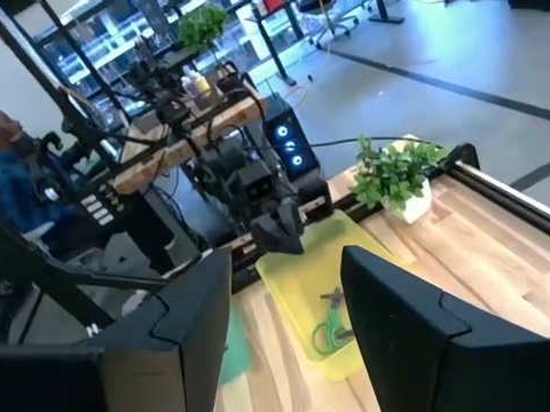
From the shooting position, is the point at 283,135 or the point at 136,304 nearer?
the point at 136,304

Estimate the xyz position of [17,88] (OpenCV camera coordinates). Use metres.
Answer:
(-2.296, -1.048, 3.194)

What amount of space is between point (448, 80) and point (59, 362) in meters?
3.129

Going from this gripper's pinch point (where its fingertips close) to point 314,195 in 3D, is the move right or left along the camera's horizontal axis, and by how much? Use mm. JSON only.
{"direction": "right", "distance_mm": 50}

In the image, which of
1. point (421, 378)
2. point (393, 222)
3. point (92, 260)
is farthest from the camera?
point (92, 260)

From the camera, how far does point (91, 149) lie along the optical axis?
1819 mm

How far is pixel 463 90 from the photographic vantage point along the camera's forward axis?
8.343ft

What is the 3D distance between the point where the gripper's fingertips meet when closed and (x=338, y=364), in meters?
0.444

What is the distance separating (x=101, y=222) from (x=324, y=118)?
2.052 metres

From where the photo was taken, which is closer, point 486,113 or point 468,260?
point 468,260

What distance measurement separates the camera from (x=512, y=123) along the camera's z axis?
206.5cm

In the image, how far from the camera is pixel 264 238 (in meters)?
0.507

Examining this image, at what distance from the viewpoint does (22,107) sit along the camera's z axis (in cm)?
320.5

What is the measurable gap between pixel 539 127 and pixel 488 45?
49.79 inches

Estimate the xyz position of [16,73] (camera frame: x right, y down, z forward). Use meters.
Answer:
(-2.292, -1.173, 3.171)

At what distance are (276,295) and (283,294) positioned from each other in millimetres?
13

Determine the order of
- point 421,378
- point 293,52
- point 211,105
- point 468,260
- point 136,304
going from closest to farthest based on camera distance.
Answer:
point 421,378 < point 468,260 < point 136,304 < point 211,105 < point 293,52

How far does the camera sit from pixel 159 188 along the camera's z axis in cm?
179.4

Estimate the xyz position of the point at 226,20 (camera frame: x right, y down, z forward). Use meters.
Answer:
(-0.216, -0.818, 1.621)

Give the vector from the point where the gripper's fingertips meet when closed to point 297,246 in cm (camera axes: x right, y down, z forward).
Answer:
(2.2, 3.4, 36.7)

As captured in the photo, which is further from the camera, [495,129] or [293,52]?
[293,52]

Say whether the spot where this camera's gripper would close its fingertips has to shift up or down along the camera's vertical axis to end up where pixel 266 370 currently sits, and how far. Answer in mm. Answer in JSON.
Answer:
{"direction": "down", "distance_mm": 239}

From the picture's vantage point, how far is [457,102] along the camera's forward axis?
8.091 ft

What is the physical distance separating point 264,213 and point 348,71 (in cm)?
359.9

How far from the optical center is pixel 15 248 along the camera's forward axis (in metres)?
0.578

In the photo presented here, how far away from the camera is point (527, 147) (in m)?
1.882

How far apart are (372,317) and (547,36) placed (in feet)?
10.852
